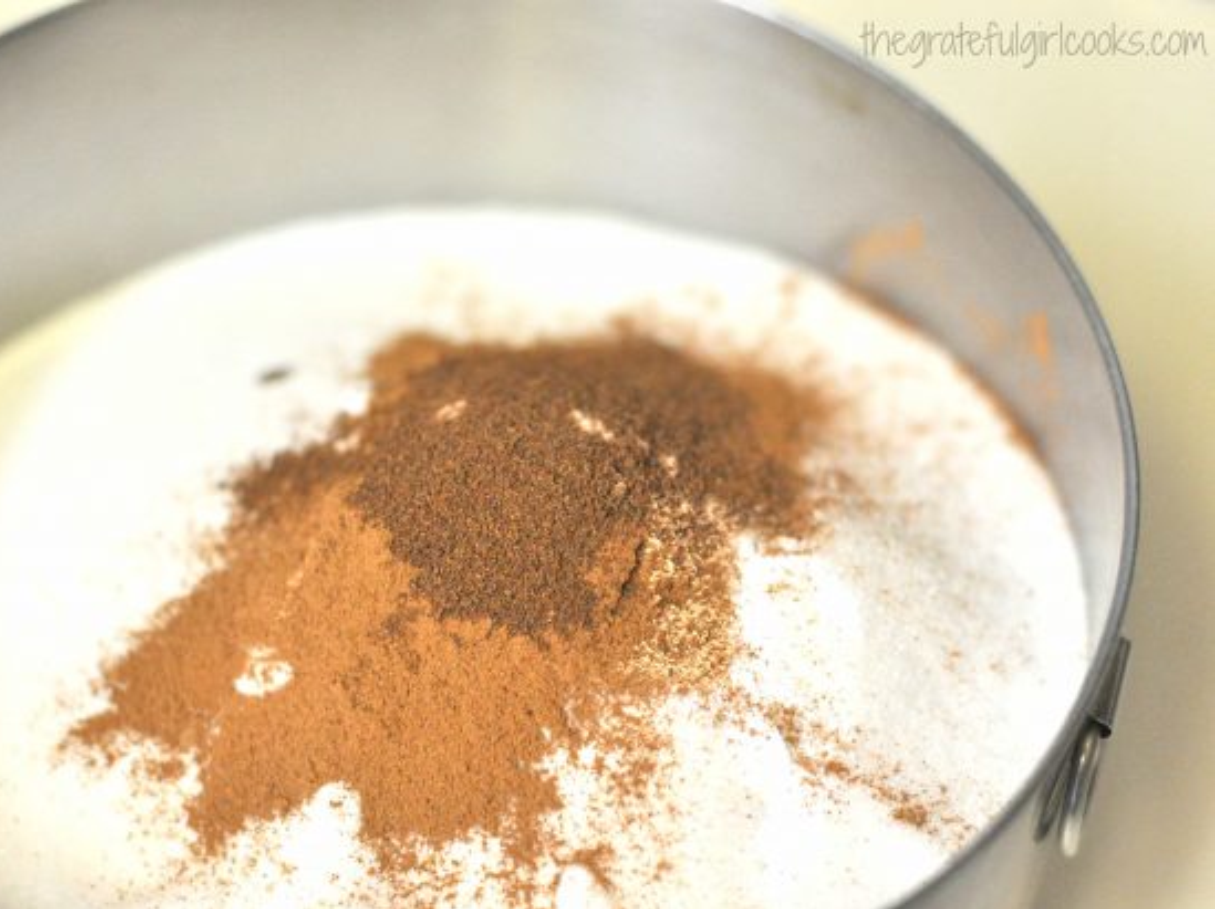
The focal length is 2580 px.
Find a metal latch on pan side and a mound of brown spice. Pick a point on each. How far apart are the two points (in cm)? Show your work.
Metal latch on pan side: pixel (1085, 759), depth ≈ 29.1 cm
Mound of brown spice: pixel (468, 591), depth ≈ 30.5 cm
Offset in the image plane ≈ 7.2 cm
Depth offset = 30.5 - 29.1 = 1.4 cm
Straight-line distance = √(offset in the image plane² + depth offset²) = √(7.2² + 1.4²) = 7.3 cm
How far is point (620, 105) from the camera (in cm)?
38.5
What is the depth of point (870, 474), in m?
0.343
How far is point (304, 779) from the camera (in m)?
0.306
